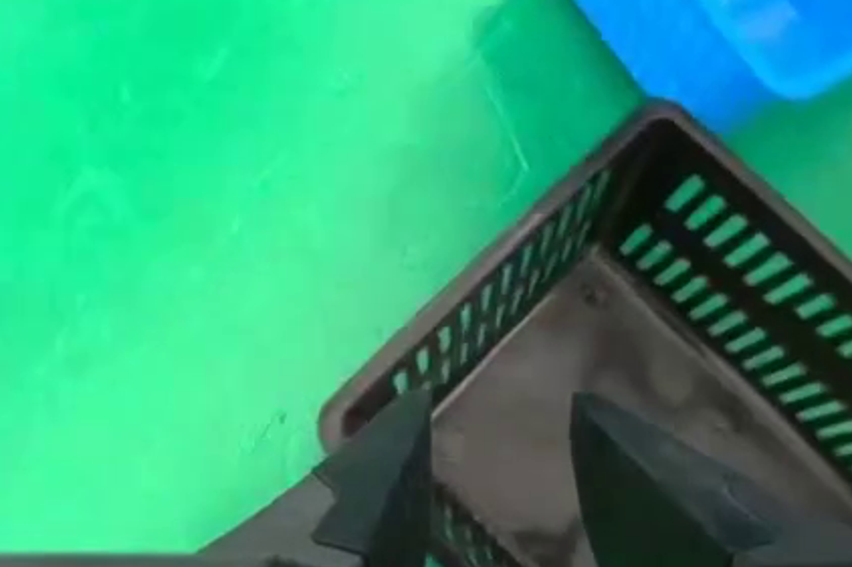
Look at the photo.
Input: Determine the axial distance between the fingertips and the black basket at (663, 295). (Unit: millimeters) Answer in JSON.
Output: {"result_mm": 81}
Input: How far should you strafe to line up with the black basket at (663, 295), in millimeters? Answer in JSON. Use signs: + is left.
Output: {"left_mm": -55}
